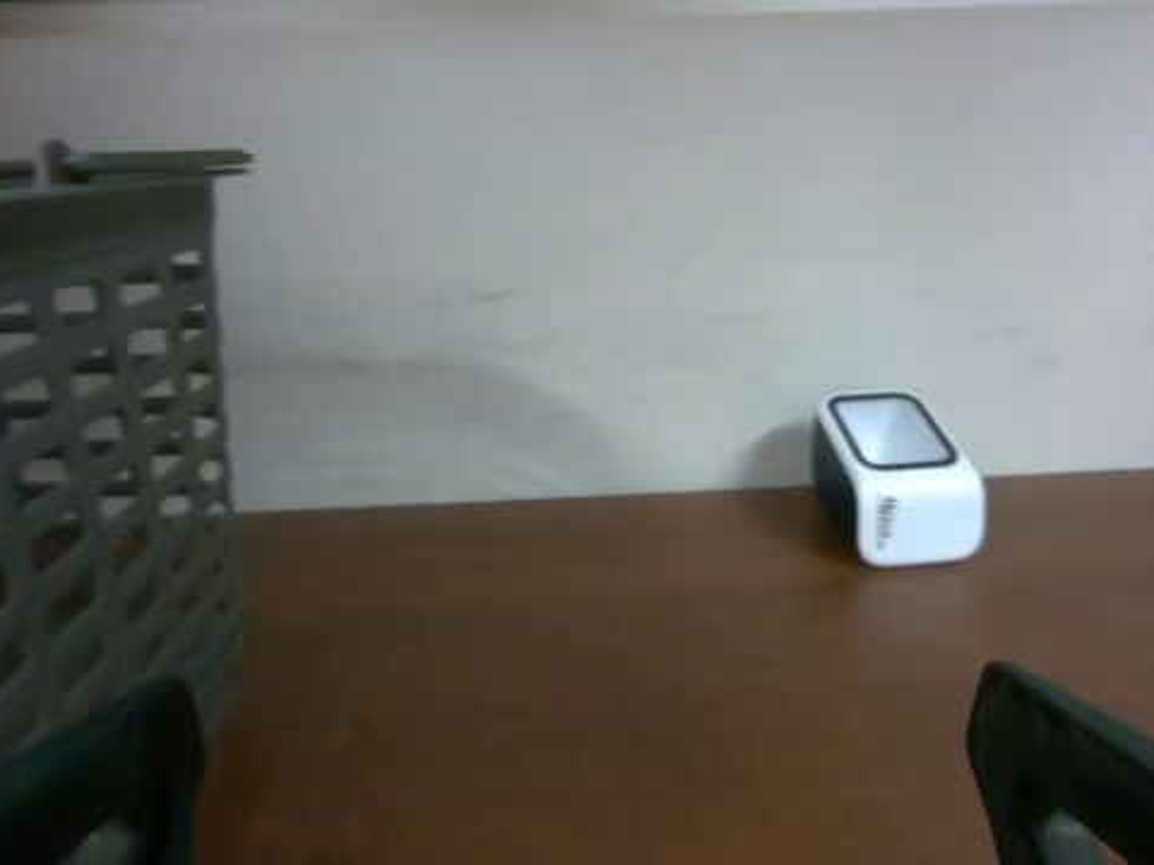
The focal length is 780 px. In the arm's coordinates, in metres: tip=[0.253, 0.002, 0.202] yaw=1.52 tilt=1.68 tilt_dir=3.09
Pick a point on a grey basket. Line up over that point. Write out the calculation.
Grey basket: pixel (30, 573)
Going straight down, the gripper lands: below the picture
Offset right in the picture ≈ -0.168 m
Offset up in the picture ≈ 0.124 m
Picture right, in the arm's axes = (cos(yaw), sin(yaw)) = (cos(1.52), sin(1.52)) = (0.051, 0.999)
Picture up, in the arm's axes = (-sin(yaw), cos(yaw)) = (-0.999, 0.051)
Move = offset right × picture right + offset up × picture up = -0.168 × (0.051, 0.999) + 0.124 × (-0.999, 0.051) = (-0.132, -0.162) m
Goal = tip + move = (0.253, 0.002) + (-0.132, -0.162) = (0.121, -0.160) m
Length of the move = √((-0.132)² + (-0.162)²) = 0.209 m
Lined up already (within 0.02 m)? 0.209 ≥ 0.02, so no
